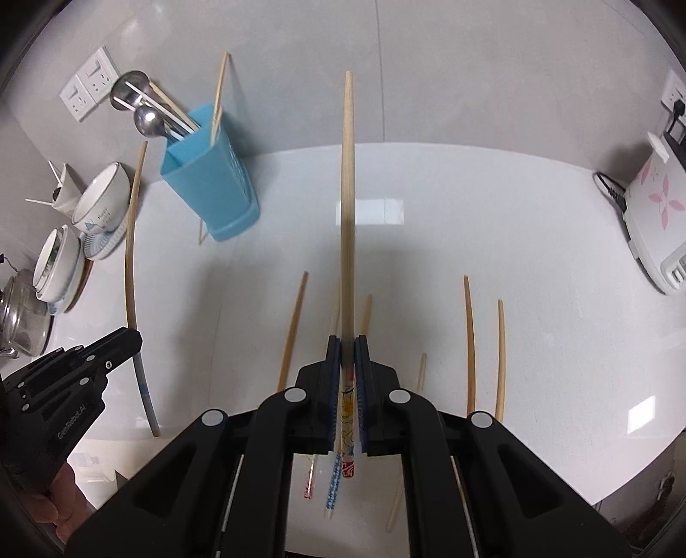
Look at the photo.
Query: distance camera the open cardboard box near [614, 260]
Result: No open cardboard box visible.
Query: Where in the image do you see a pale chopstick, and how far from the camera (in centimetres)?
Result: [348, 193], 12.4 centimetres
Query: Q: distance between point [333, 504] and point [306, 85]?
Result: ~48.9 centimetres.
